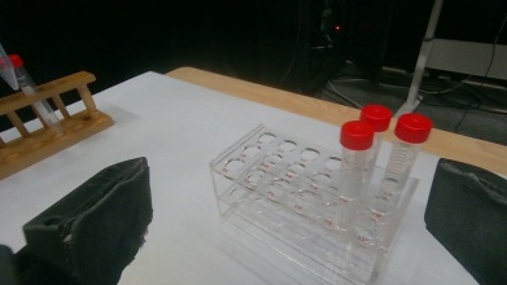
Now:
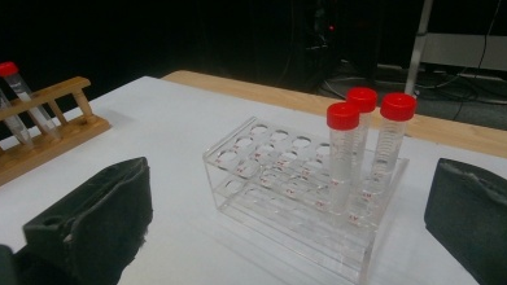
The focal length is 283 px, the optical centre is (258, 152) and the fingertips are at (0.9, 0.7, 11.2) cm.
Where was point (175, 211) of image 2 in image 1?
[178, 216]
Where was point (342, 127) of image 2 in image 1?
[357, 147]
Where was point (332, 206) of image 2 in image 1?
[340, 223]
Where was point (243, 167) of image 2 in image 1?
[250, 178]
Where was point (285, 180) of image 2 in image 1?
[293, 193]
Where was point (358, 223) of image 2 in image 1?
[367, 245]
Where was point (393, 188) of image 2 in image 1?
[403, 210]
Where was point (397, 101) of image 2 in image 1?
[413, 123]
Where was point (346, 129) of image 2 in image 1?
[360, 149]
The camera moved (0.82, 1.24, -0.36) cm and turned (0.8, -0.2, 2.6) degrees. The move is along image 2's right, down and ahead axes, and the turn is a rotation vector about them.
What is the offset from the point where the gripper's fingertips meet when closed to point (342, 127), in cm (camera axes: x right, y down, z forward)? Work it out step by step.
In image 1: (357, 147)
Lens distortion: small
Corrected for the turn = (357, 147) rotated by (-0.8, 0.2, -2.6) degrees = (358, 146)
Parallax in y = 146 - 127 = 19 px
Pixels from centre = 146 - 152 = -6 px
Depth = (focal length × move down - pixels from centre × move ahead) / parallax = (283 × 1.24 - (-6) × (-0.36)) / 19 = (350.92 - 2.16) / 19 = 348.76 / 19 = 18.4 cm
Right of the camera = (x - centre x) × depth / focal length = (342 - 258) × 18.4 / 283 = 5.5 cm
Down from the camera = (y - centre y) × depth / focal length = (127 - 152) × 18.4 / 283 = -1.6 cm
From the fingertips = (right, down, depth) - fingertips = (5.5, -1.6, 18.4) - (0.9, 0.7, 11.2) = (4.6, -2.3, 7.2) cm
Would closing now pinch that exact spot? no
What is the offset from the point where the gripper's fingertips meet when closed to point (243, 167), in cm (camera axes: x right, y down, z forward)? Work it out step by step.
In image 1: (250, 178)
Lens distortion: small
Corrected for the turn = (250, 178) rotated by (-0.8, 0.2, -2.6) degrees = (252, 182)
Parallax in y = 182 - 167 = 15 px
Pixels from centre = 182 - 152 = 30 px
Depth = (focal length × move down - pixels from centre × move ahead) / parallax = (283 × 1.24 - 30 × (-0.36)) / 15 = (350.92 - (-10.8)) / 15 = 361.72 / 15 = 24.1 cm
Right of the camera = (x - centre x) × depth / focal length = (243 - 258) × 24.1 / 283 = -1.3 cm
Down from the camera = (y - centre y) × depth / focal length = (167 - 152) × 24.1 / 283 = 1.3 cm
From the fingertips = (right, down, depth) - fingertips = (-1.3, 1.3, 24.1) - (0.9, 0.7, 11.2) = (-2.2, 0.6, 12.9) cm
Would closing now pinch that exact spot? no
